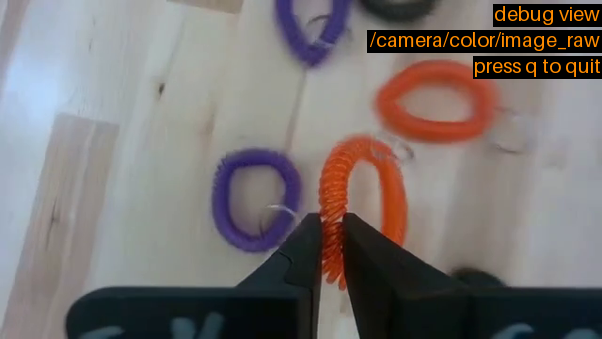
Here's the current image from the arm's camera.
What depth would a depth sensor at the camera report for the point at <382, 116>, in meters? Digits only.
0.16
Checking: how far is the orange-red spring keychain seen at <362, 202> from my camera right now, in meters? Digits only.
0.16
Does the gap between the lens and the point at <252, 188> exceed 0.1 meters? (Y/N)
Y
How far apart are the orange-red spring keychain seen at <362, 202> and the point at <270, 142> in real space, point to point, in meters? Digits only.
0.06
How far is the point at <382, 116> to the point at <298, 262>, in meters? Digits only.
0.11
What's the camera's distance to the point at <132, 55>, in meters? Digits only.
0.17
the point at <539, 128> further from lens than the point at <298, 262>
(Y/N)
Y
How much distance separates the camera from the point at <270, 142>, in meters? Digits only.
0.16
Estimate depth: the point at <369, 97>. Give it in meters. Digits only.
0.16
